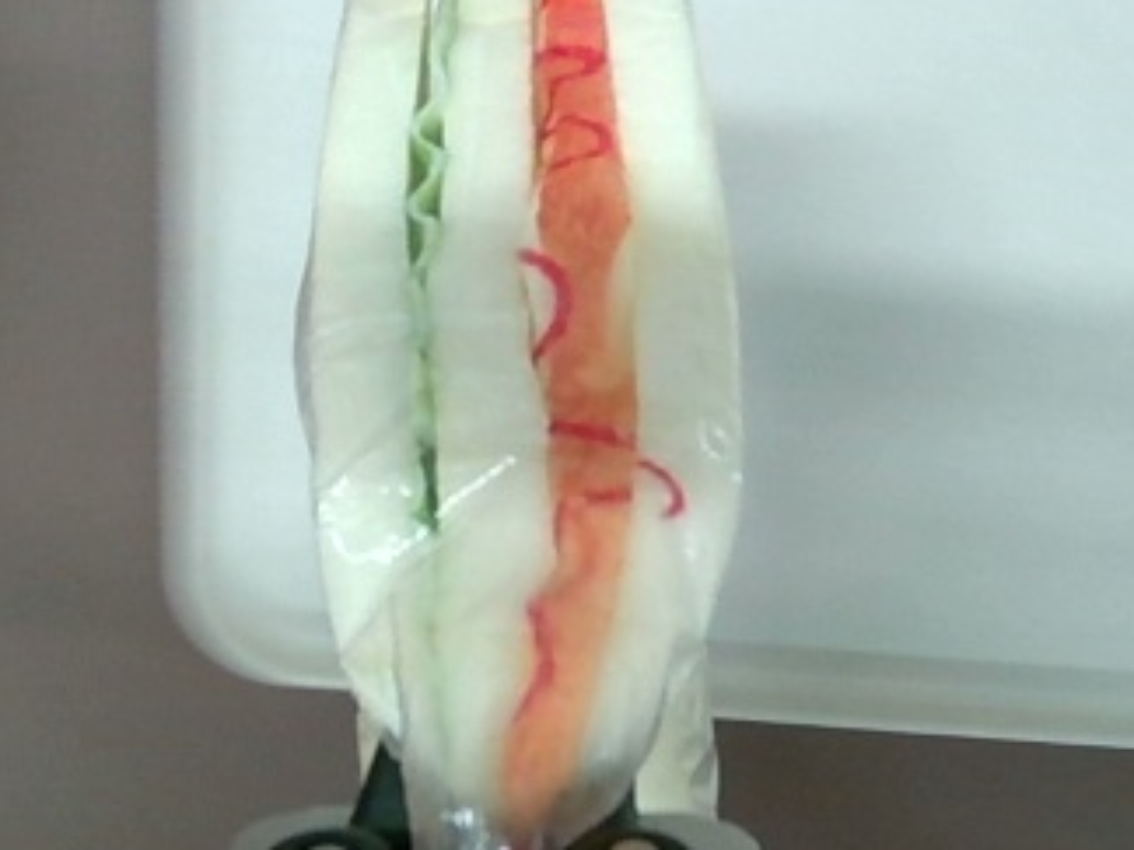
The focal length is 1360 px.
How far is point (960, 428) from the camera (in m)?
0.37
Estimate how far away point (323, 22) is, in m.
0.35
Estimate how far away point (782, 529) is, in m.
0.38
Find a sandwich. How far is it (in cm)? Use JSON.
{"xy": [519, 480], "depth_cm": 14.8}
